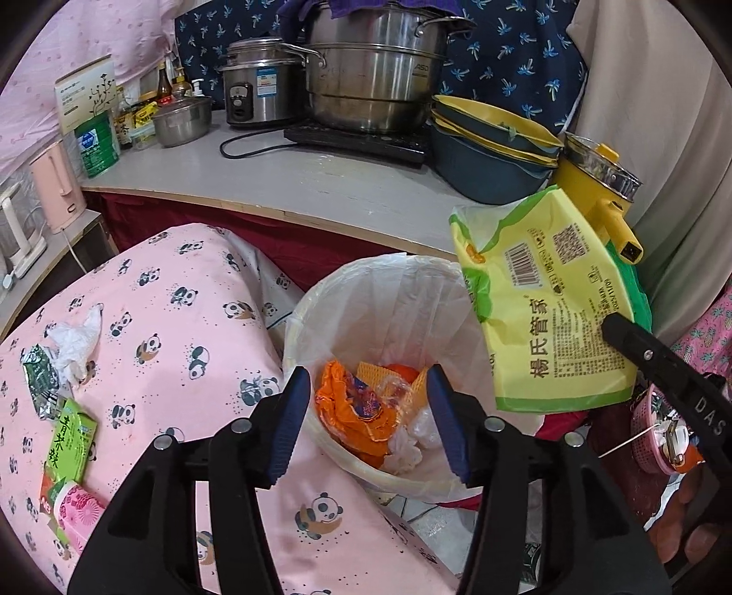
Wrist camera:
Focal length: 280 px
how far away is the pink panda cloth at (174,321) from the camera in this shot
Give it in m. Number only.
0.247
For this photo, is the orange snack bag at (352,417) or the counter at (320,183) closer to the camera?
orange snack bag
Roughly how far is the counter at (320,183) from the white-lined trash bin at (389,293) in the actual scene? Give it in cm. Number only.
20.1
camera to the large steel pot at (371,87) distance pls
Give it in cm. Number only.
38.6
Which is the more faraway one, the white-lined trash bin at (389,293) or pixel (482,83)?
pixel (482,83)
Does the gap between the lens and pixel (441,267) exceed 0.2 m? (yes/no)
Yes
